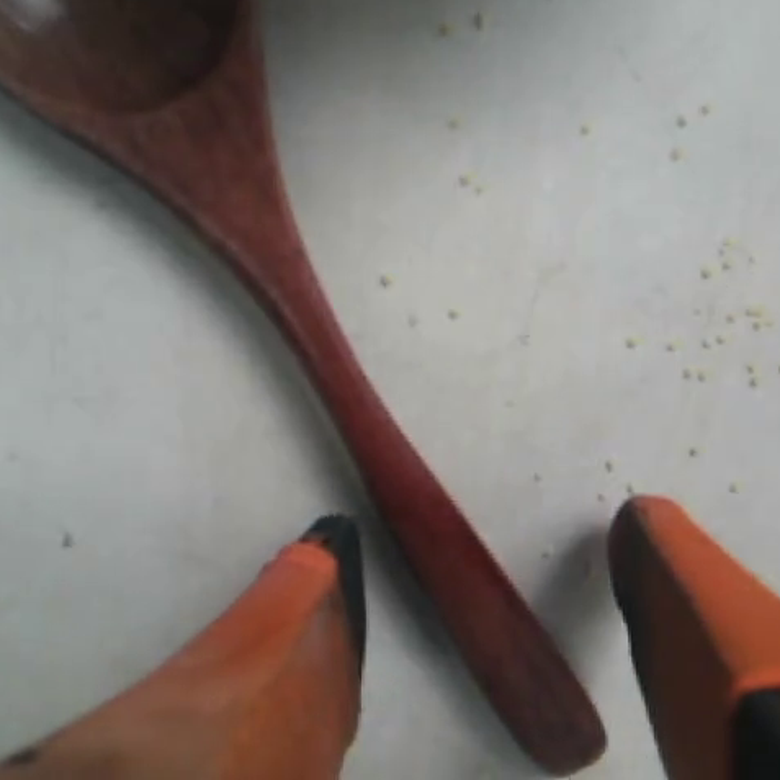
the wooden spoon seen at column 151, row 77 horizontal side vs hand: Left
the wooden spoon seen at column 151, row 77 camera distance: 11 cm
gripper-frame up/down to the wooden spoon seen at column 151, row 77: 7 cm up
